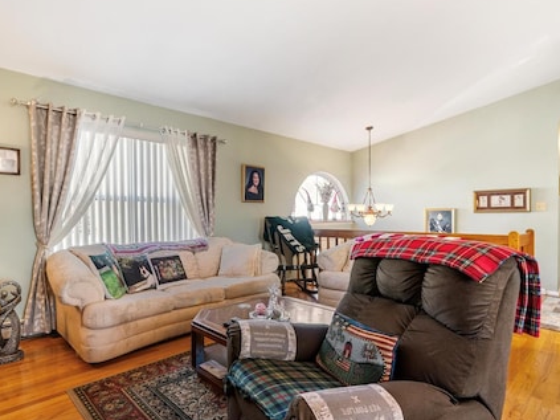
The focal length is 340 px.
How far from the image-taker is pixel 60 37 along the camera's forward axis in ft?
8.82

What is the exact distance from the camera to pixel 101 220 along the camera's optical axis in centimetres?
360

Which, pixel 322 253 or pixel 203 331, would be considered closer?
pixel 203 331

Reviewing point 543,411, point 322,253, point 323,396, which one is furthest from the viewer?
point 322,253

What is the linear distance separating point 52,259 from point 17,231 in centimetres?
52

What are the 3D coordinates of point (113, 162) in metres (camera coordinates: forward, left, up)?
(3.70, 1.88, 0.53)

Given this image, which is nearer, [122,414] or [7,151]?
[122,414]

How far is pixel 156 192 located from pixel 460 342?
363 cm

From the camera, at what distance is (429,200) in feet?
20.4

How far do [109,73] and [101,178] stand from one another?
1.05 m

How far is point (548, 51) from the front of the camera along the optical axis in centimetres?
409

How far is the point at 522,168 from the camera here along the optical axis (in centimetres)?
528

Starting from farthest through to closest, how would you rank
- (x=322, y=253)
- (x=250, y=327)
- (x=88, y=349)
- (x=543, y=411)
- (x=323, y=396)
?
1. (x=322, y=253)
2. (x=88, y=349)
3. (x=543, y=411)
4. (x=250, y=327)
5. (x=323, y=396)

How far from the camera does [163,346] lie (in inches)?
116

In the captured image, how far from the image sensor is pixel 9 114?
3.02 meters

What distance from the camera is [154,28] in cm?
270

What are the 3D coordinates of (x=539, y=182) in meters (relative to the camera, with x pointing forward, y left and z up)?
(5.12, -3.78, 0.40)

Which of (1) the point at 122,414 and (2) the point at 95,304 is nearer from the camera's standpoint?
(1) the point at 122,414

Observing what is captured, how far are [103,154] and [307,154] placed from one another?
357cm

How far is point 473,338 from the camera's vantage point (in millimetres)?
1197

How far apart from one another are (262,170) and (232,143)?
2.17 feet

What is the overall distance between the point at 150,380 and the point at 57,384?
636 mm

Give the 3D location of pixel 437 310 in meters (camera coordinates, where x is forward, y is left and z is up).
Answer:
(1.33, -0.61, -0.40)
